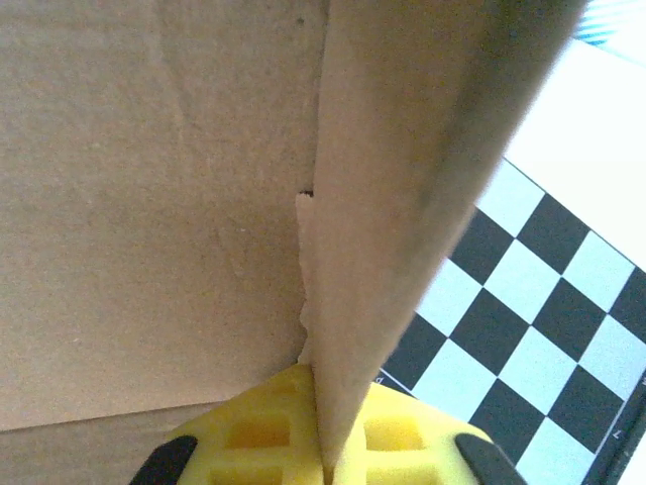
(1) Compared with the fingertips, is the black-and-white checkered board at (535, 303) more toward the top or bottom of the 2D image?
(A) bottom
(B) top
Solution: (B) top
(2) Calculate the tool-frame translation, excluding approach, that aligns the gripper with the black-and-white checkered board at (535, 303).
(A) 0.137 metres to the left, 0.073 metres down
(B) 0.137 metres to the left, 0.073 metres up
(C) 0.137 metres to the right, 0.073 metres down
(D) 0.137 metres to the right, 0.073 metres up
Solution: (C) 0.137 metres to the right, 0.073 metres down
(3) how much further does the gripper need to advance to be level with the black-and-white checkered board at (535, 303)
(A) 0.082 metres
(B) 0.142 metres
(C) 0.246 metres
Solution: (B) 0.142 metres
